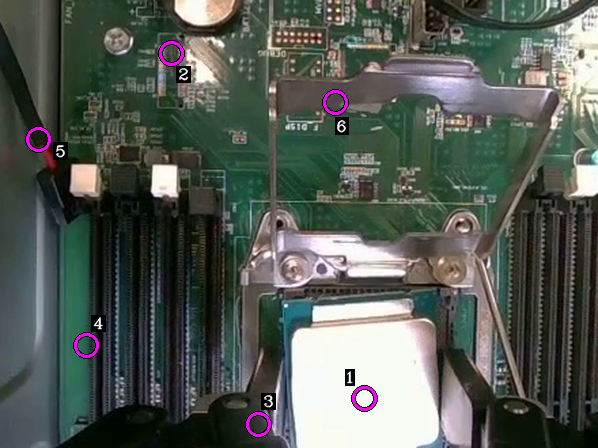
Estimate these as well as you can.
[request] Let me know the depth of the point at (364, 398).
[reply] 5.6 inches
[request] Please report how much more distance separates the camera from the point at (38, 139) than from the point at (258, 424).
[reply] 1.7 inches
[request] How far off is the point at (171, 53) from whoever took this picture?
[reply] 6.1 inches
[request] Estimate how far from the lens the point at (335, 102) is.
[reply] 4.3 inches
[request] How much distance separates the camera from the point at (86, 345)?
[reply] 6.3 inches
